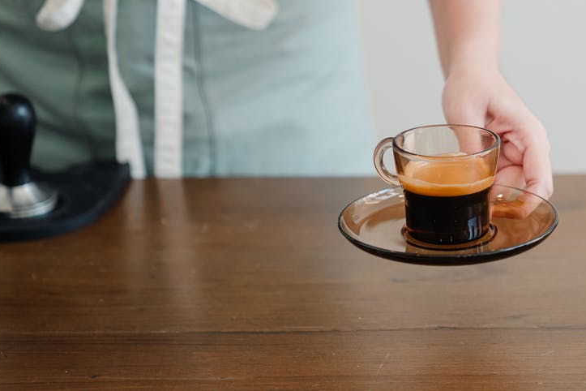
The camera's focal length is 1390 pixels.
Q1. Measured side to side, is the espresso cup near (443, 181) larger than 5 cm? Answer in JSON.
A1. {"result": true}

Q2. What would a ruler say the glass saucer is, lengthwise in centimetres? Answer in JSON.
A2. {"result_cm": 12.2}

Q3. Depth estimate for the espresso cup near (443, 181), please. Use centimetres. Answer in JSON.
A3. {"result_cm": 76.5}

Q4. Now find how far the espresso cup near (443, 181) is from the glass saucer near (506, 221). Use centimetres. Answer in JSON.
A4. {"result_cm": 5.4}

